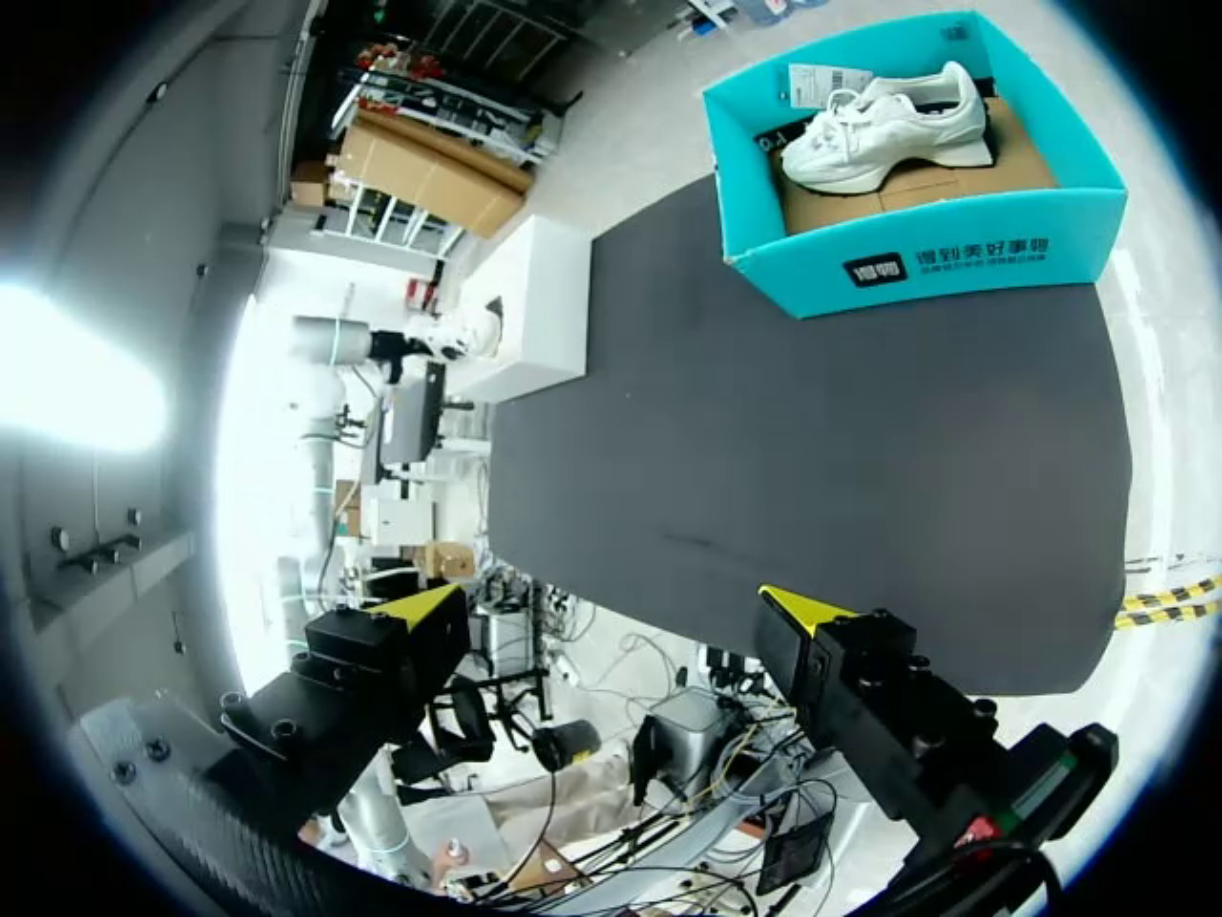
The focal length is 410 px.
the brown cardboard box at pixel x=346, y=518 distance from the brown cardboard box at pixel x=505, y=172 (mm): 3622
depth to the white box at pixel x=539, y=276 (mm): 664
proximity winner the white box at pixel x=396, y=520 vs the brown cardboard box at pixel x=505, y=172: brown cardboard box
